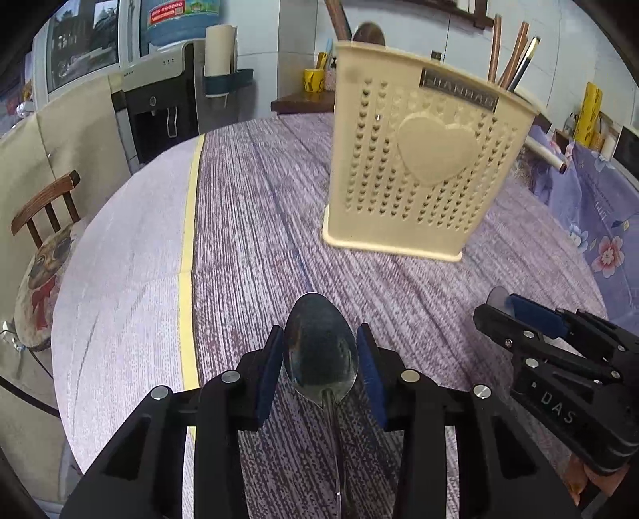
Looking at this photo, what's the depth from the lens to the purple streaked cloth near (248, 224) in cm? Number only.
21.4
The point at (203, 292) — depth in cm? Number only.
16.2
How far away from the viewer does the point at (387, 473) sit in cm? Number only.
9.3
